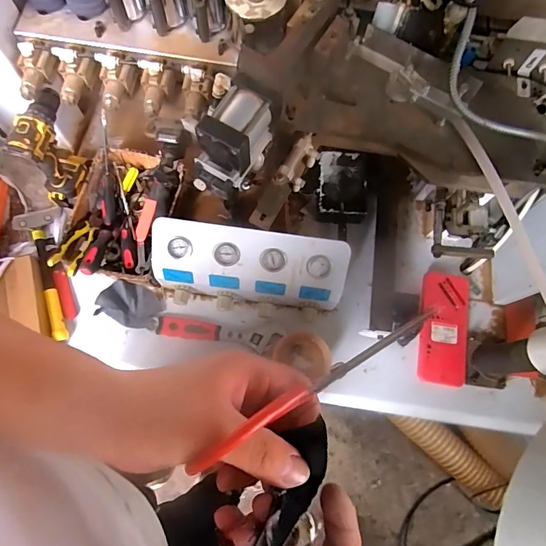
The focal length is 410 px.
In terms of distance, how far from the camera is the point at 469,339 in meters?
0.86

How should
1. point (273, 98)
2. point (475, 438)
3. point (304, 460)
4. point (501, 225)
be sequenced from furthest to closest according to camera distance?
point (475, 438), point (501, 225), point (273, 98), point (304, 460)

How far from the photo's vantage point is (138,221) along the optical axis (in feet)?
2.90

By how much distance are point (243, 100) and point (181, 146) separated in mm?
258

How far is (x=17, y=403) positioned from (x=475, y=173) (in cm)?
65.7

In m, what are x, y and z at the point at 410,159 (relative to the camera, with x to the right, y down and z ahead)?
(0.225, -0.185, 0.667)

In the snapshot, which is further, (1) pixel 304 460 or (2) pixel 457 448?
(2) pixel 457 448

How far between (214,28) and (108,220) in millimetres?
440

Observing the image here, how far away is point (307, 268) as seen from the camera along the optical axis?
0.76 meters

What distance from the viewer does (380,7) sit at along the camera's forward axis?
0.66m

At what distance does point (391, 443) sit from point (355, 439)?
11.7 centimetres

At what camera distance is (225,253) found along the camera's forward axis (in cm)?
76.4

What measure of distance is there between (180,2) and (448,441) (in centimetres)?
131.3

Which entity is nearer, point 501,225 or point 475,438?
point 501,225

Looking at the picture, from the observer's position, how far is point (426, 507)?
1261 mm

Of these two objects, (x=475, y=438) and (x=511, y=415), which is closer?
(x=511, y=415)

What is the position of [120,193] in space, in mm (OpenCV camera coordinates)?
(-336, -176, 901)

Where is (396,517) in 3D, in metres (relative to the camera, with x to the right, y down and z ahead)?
(0.376, 0.746, 1.251)

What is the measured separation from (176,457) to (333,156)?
0.82 m

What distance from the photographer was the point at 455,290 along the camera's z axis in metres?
0.88

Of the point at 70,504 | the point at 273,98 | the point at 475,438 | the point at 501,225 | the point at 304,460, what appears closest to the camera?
the point at 304,460

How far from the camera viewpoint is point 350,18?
2.127ft

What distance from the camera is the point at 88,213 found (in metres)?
0.88
